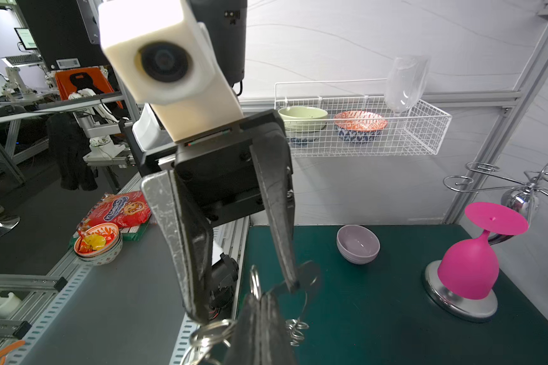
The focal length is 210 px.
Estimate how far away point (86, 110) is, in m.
0.717
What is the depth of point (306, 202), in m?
0.777
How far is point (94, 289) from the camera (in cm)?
60.5
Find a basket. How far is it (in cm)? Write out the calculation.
Position in the image: (362, 128)
Edge pixels: (362, 80), (364, 155)
Size in the image = sqrt((364 - 362)^2 + (155 - 80)^2) = 75 px
True size ≈ 19.9 cm
Distance = focal length * true size / size in the image = 210 * 19.9 / 75 = 55.7 cm
